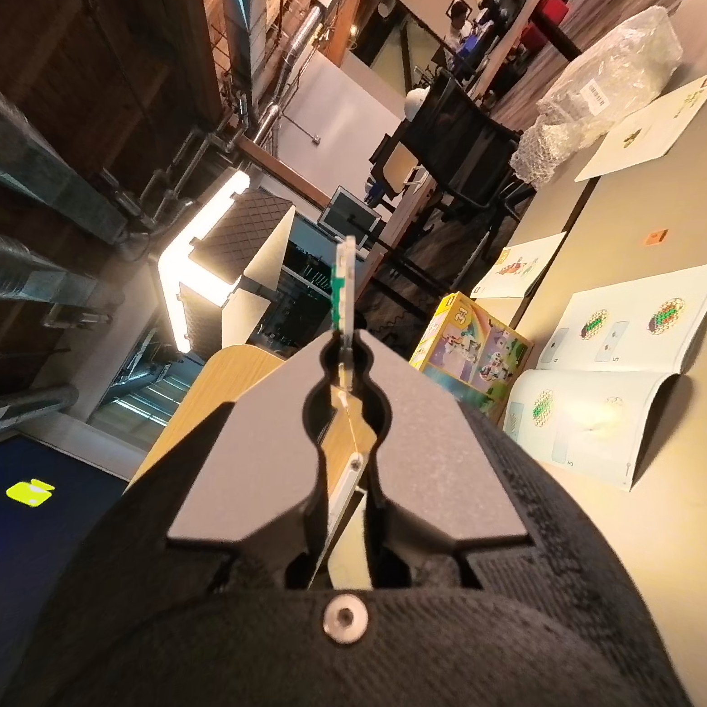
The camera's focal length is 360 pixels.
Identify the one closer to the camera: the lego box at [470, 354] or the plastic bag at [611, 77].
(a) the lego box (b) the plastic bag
a
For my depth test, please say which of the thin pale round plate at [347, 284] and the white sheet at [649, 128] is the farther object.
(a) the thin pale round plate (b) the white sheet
b
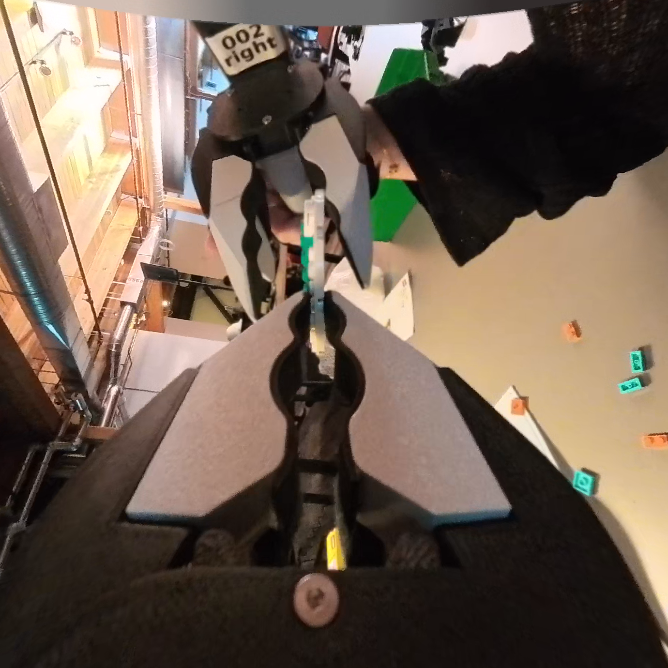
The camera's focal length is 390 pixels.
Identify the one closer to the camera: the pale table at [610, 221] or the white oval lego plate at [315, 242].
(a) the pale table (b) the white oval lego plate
b
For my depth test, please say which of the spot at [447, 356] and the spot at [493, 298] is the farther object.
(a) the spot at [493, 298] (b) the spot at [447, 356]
b
